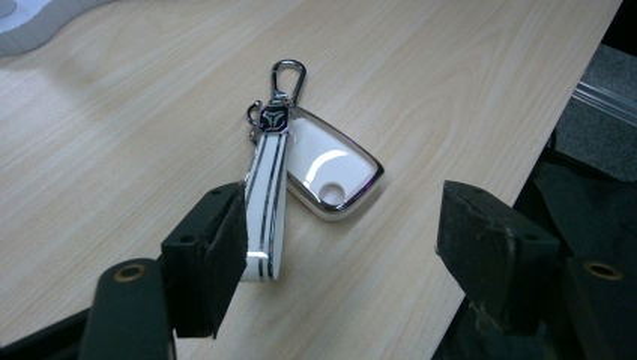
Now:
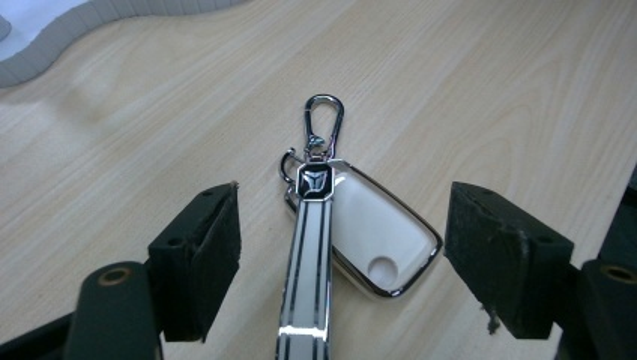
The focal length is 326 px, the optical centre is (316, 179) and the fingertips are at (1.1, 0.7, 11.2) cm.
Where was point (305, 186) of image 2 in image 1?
[265, 122]
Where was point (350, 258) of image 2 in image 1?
[304, 182]
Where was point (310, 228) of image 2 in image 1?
[266, 154]
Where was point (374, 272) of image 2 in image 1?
[324, 193]
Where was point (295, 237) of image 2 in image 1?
[253, 161]
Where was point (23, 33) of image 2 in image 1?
[27, 9]
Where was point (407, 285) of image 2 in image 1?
[351, 201]
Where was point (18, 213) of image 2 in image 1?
[19, 156]
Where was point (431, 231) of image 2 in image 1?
[375, 161]
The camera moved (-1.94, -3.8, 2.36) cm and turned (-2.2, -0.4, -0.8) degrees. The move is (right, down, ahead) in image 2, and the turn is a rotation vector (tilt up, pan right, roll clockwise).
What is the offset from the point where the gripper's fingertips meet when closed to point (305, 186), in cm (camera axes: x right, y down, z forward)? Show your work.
In image 1: (265, 122)
Lens distortion: small
With the camera's turn undone = (265, 122) rotated by (2.2, 0.4, 0.8) degrees = (268, 108)
Shift in y = 108 - 186 = -78 px
Pixels from centre = 108 - 179 = -71 px
Depth = (focal length × move down - pixels from centre × move ahead) / shift = (326 × (-3.8) - (-71) × 2.36) / (-78) = (-1238.8 - (-167.56)) / (-78) = -1071.24 / (-78) = 13.7 cm
Right of the camera = (x - centre x) × depth / focal length = (305 - 316) × 13.7 / 326 = -0.5 cm
Down from the camera = (y - centre y) × depth / focal length = (186 - 179) × 13.7 / 326 = 0.3 cm
Offset = (right, down, depth) - fingertips = (-0.5, 0.3, 13.7) - (1.1, 0.7, 11.2) = (-1.6, -0.4, 2.5) cm
Is that point where the fingertips would close? no
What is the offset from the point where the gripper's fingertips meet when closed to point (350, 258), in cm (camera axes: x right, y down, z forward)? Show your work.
In image 1: (304, 182)
Lens distortion: small
With the camera's turn undone = (304, 182) rotated by (2.2, 0.4, 0.8) degrees = (306, 169)
Shift in y = 169 - 258 = -89 px
Pixels from centre = 169 - 179 = -10 px
Depth = (focal length × move down - pixels from centre × move ahead) / shift = (326 × (-3.8) - (-10) × 2.36) / (-89) = (-1238.8 - (-23.6)) / (-89) = -1215.2 / (-89) = 13.7 cm
Right of the camera = (x - centre x) × depth / focal length = (350 - 316) × 13.7 / 326 = 1.4 cm
Down from the camera = (y - centre y) × depth / focal length = (258 - 179) × 13.7 / 326 = 3.3 cm
Offset = (right, down, depth) - fingertips = (1.4, 3.3, 13.7) - (1.1, 0.7, 11.2) = (0.3, 2.6, 2.5) cm
Is that point where the fingertips would close? no
